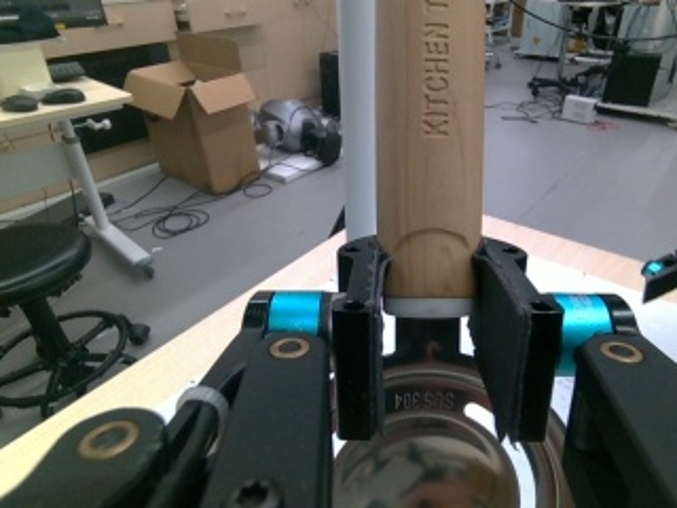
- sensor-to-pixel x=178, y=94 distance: 7ft
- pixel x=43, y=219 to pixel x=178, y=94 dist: 3ft
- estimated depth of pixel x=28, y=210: 7ft
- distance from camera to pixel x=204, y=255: 6ft
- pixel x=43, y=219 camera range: 7ft
